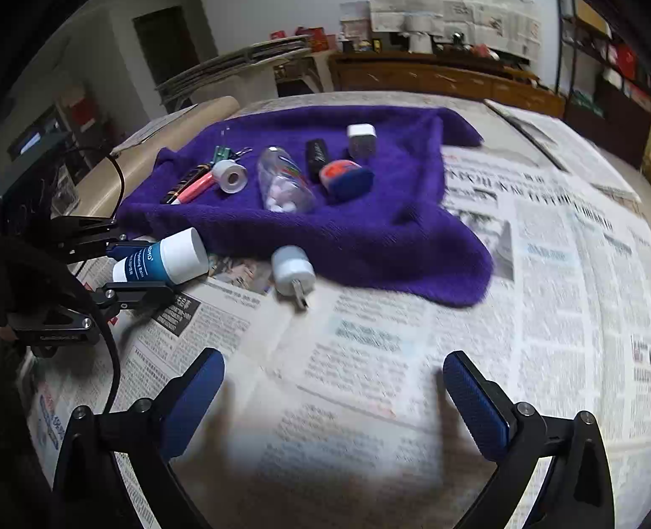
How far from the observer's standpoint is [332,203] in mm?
199

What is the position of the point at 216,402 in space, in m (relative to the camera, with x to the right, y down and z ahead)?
(-0.061, 0.075, 0.120)

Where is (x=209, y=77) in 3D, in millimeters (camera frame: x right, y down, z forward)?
(-656, -1060, 1079)

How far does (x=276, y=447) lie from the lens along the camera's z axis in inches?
4.00

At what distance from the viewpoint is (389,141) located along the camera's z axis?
0.248 m

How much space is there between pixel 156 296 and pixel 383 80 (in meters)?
2.070

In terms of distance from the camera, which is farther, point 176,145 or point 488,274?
point 176,145

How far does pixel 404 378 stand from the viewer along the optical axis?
114 millimetres

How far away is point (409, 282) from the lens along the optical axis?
142 millimetres

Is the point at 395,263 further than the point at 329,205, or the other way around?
the point at 329,205

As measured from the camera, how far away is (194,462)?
9.8cm

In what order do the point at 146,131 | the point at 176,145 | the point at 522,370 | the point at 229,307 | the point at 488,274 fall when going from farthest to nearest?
the point at 146,131
the point at 176,145
the point at 229,307
the point at 488,274
the point at 522,370

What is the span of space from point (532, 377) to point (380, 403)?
0.277 ft

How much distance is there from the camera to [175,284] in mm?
166

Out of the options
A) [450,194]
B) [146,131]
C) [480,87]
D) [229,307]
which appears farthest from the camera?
[480,87]

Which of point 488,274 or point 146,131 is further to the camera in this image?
point 146,131

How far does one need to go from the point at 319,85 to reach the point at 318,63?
7.66 inches

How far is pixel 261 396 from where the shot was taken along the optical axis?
120 millimetres

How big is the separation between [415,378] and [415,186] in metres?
0.145

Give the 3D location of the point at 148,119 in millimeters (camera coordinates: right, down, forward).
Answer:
(-2376, -1966, 2478)

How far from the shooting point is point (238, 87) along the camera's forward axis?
115.1 cm

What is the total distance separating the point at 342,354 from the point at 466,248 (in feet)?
0.287

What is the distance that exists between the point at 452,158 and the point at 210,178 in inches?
10.15
